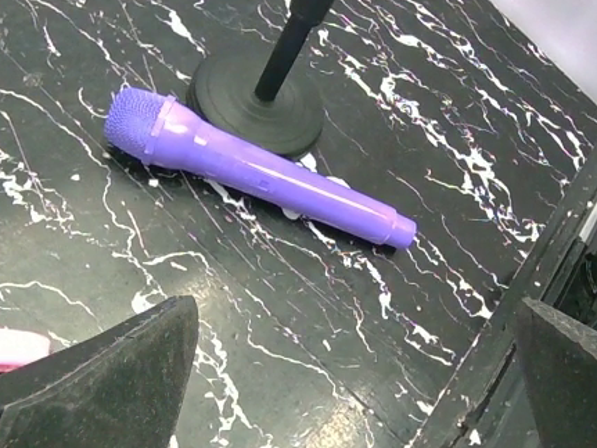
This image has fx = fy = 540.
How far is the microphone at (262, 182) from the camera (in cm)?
37.8
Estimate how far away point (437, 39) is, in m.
0.597
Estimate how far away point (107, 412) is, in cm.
9.8
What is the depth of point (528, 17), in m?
0.687
